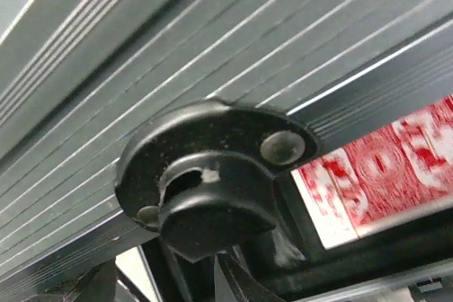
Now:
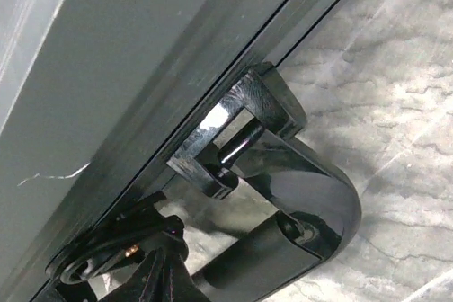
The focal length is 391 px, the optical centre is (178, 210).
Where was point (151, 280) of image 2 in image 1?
on the gripper
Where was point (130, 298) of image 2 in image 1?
on the gripper
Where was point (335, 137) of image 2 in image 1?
out of view
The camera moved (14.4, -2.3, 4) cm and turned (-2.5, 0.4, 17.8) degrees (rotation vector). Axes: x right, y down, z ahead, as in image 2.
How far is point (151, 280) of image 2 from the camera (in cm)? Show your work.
Match in image 1: it moves with the camera, so can't triangulate
Depth by eye ≈ 10.9 cm
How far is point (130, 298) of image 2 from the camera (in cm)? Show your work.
Match in image 1: it moves with the camera, so can't triangulate
Depth by eye ≈ 9.5 cm
